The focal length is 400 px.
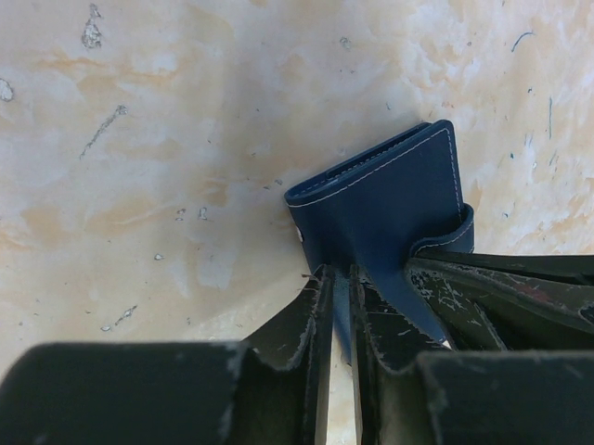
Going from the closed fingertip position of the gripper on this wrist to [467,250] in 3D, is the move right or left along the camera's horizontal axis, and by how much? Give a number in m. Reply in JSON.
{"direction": "right", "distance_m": 0.062}

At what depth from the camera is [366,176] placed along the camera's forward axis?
5.78 inches

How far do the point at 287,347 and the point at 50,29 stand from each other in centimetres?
9.5

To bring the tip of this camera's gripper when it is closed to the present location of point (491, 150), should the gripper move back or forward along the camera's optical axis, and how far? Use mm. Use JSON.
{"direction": "forward", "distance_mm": 50}

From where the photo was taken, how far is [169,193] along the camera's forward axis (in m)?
0.127

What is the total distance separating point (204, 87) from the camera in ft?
0.406

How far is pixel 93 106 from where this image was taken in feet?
0.366

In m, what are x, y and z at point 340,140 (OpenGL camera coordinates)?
(0.017, 0.031, -0.152)

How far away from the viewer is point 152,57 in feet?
0.378

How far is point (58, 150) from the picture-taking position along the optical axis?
11.1 cm

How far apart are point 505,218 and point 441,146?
3.69 inches

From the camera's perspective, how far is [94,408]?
32 mm

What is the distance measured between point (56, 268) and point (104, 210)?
0.066 ft

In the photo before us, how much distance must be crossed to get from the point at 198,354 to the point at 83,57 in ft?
0.319

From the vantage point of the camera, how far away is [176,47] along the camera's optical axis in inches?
4.62

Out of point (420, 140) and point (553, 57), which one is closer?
point (420, 140)

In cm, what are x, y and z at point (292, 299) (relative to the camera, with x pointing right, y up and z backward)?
(-0.1, -2.1, -10.8)

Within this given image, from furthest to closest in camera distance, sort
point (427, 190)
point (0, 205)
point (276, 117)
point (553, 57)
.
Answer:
point (553, 57) → point (427, 190) → point (276, 117) → point (0, 205)

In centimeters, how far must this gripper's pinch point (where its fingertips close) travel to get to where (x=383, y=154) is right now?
4.8

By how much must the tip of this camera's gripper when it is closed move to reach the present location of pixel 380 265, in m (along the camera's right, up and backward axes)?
(0.018, 0.002, -0.012)

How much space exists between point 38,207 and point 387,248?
0.115 meters

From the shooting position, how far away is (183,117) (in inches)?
4.85

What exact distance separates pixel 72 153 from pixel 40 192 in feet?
0.042

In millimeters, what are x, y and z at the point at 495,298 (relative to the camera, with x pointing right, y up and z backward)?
(63, -24, -120)

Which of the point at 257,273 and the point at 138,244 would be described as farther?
the point at 257,273

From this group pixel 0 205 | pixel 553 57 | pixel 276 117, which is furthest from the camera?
pixel 553 57
